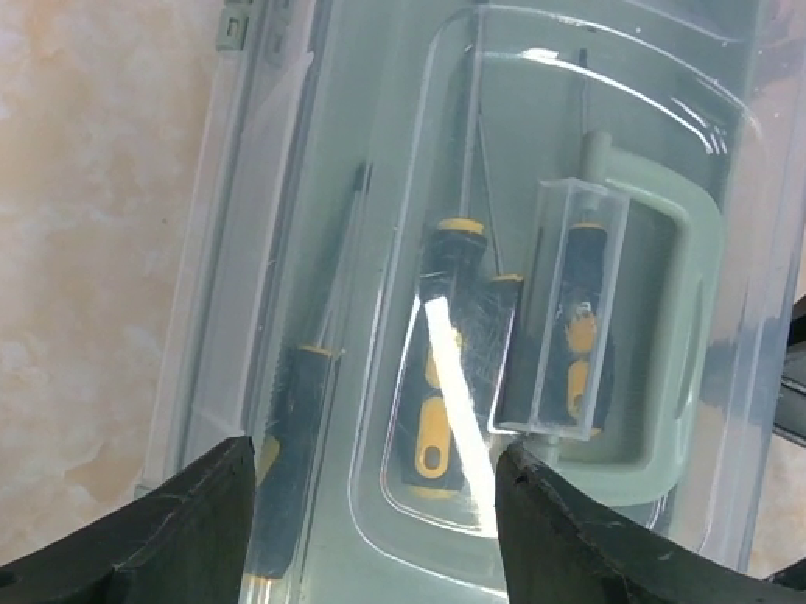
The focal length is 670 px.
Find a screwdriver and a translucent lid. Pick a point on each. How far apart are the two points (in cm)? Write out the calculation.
Screwdriver: at (301, 397), depth ≈ 22.2 cm
Translucent lid: at (492, 260), depth ≈ 23.0 cm
Gap in the image plane ≈ 8.0 cm
Depth gap = 23.0 − 22.2 = 0.8 cm
Straight-line distance = √(gap in the image plane² + depth gap²) = √(8.0² + 0.8²) = 8.0 cm
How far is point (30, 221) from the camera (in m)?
0.356
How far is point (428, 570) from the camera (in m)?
0.218
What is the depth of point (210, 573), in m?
0.111
